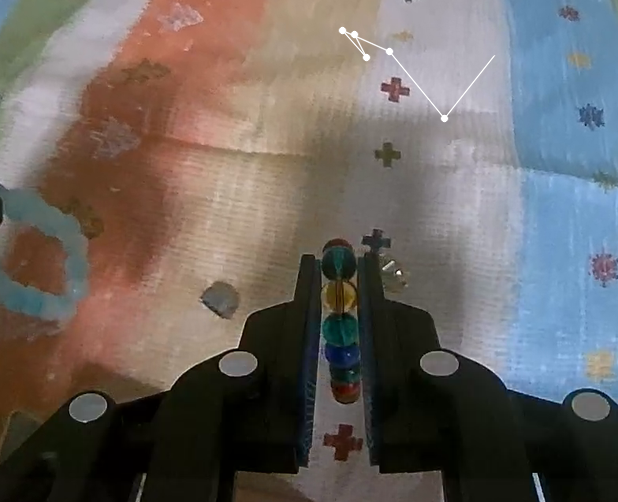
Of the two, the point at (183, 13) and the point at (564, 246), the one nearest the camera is the point at (564, 246).
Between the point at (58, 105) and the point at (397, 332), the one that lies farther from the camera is the point at (58, 105).
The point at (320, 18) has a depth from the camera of 348 mm.
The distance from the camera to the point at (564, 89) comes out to 300 mm.
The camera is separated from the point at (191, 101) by 324 mm.
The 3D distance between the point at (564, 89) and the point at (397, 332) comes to 295 mm.
